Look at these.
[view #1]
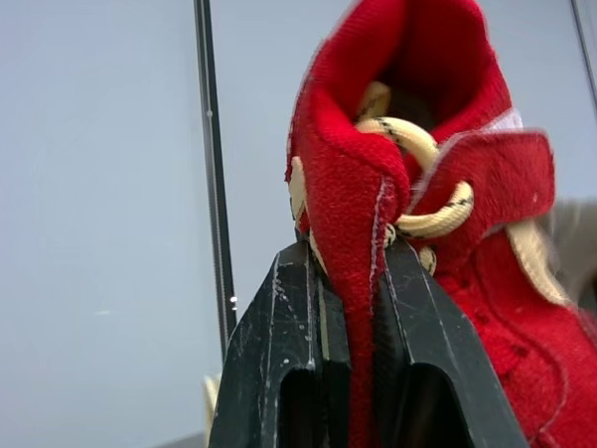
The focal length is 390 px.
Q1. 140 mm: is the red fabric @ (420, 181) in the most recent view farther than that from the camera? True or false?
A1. False

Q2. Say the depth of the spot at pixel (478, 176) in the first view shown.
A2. 88 mm

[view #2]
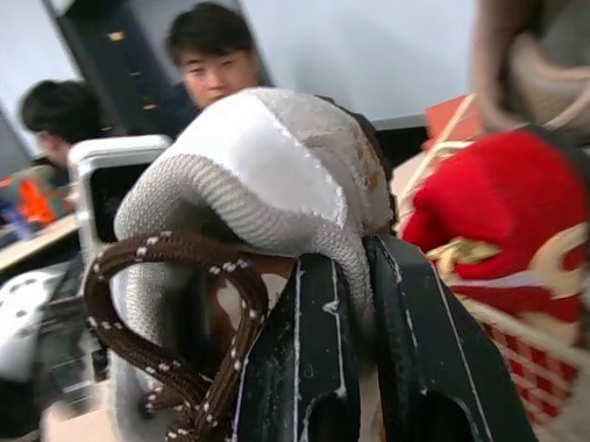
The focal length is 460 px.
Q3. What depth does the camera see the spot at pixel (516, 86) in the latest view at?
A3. 202 mm

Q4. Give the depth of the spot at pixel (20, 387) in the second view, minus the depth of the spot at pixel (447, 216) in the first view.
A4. 203 mm

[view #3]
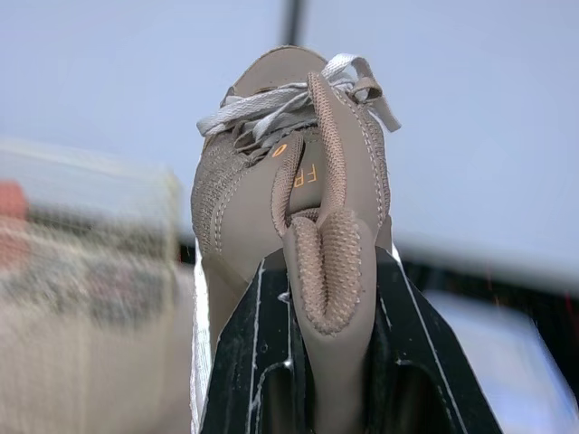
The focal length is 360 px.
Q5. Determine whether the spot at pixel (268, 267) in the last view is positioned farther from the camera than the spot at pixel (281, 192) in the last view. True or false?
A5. False

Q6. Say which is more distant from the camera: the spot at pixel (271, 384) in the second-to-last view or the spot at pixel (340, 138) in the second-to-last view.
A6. The spot at pixel (340, 138) in the second-to-last view

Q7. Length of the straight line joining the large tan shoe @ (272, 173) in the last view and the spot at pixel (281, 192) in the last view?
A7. 9 mm

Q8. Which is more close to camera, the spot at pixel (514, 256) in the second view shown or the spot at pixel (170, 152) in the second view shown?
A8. The spot at pixel (170, 152) in the second view shown

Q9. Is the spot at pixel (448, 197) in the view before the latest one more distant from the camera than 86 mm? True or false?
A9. True

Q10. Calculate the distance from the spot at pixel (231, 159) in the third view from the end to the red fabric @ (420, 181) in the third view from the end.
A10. 729 mm

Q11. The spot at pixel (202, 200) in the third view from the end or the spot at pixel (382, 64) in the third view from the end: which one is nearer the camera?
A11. The spot at pixel (382, 64) in the third view from the end

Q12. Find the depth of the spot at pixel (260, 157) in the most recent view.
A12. 115 mm

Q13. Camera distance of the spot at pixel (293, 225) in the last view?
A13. 77 mm

